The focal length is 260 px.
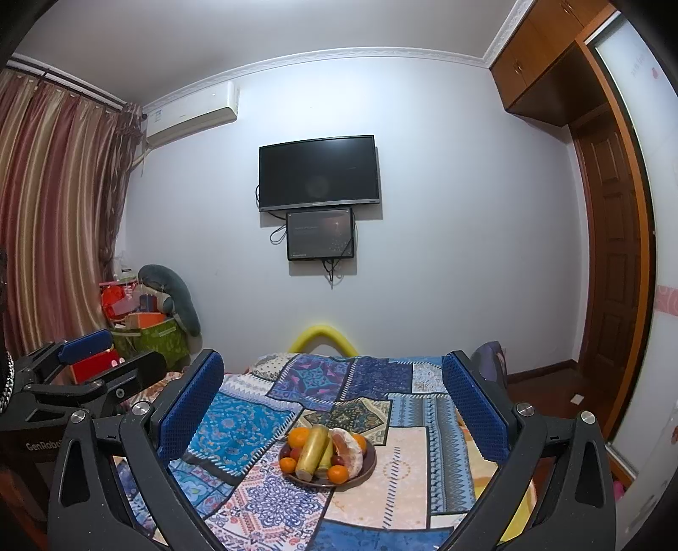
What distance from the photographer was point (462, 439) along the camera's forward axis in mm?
435

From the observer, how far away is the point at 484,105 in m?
1.33

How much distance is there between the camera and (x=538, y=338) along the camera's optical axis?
1456 millimetres

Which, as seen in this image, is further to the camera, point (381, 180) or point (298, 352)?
point (298, 352)

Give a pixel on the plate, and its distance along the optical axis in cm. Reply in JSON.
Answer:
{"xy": [368, 465], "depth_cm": 40.2}

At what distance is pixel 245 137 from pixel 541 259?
225.0 centimetres

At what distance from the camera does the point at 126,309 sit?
1325 millimetres

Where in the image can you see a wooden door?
(610, 254)

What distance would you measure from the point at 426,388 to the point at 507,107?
196.7 centimetres

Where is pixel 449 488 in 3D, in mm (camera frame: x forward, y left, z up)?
(319, -210, -368)

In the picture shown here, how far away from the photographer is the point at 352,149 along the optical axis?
142.8cm

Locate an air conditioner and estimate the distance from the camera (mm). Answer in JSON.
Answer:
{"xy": [191, 112], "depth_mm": 1441}

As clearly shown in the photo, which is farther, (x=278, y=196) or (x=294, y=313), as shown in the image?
(x=294, y=313)

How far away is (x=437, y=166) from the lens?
1437mm

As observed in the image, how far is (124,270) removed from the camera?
5.359 feet

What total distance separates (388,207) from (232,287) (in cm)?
111.9

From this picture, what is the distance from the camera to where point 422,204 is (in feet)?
4.84

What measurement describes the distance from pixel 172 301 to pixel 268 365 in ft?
3.75

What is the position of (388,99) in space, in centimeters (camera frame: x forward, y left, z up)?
(142.1, -38.5, 121.1)
